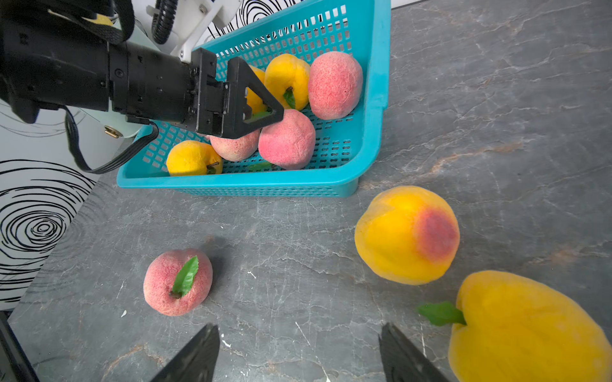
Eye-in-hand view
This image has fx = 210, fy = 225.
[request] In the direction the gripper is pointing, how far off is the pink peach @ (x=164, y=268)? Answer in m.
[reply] 0.114 m
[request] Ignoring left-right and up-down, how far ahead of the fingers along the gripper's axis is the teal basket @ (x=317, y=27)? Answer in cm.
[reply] 30.6 cm
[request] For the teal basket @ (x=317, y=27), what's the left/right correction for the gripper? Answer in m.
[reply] right by 0.022 m
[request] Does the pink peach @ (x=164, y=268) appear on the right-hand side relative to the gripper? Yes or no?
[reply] no
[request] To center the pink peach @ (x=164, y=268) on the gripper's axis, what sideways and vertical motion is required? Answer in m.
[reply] left by 0.153 m and down by 0.092 m
